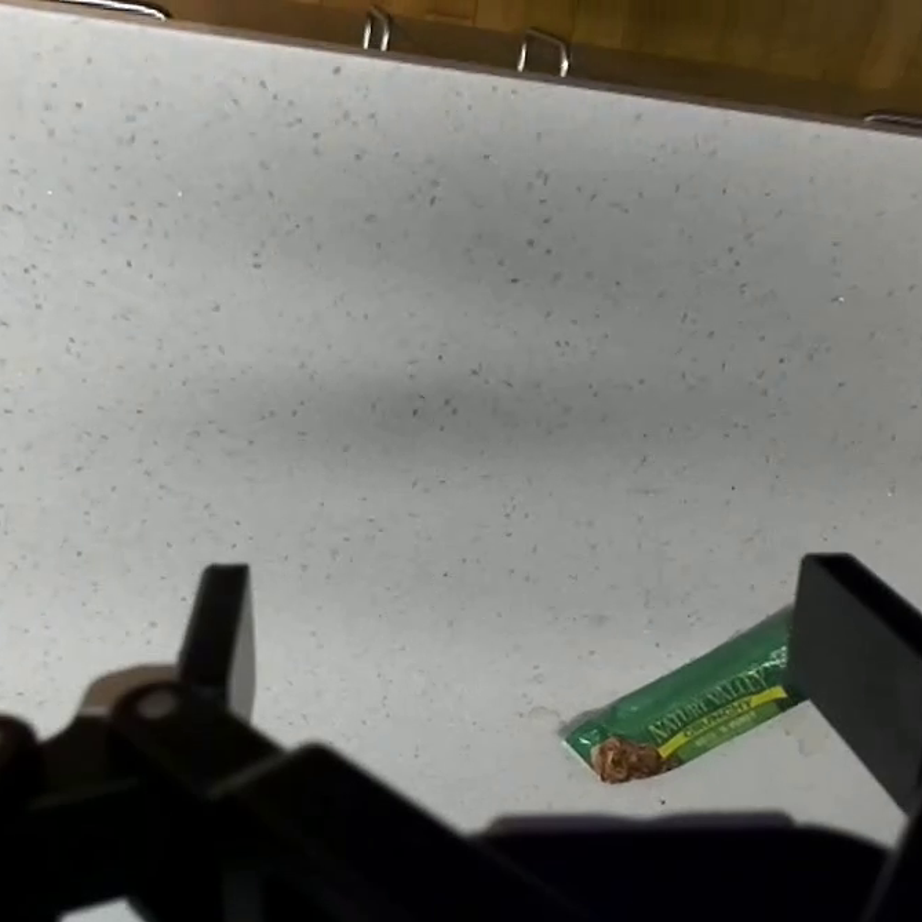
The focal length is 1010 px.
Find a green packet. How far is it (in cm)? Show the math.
Position in the image: (725, 691)
Edge pixels: (674, 670), (715, 745)
Size in pixels = √((715 − 674)² + (745 − 670)²) = 85 px
Actual size ≈ 4.2 cm
Distance from the camera = focal length × actual size / size in pixels = 1010 × 4.2 / 85 = 49.9 cm
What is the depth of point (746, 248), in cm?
39.7
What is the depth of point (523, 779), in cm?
53.0
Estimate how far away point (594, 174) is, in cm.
37.9
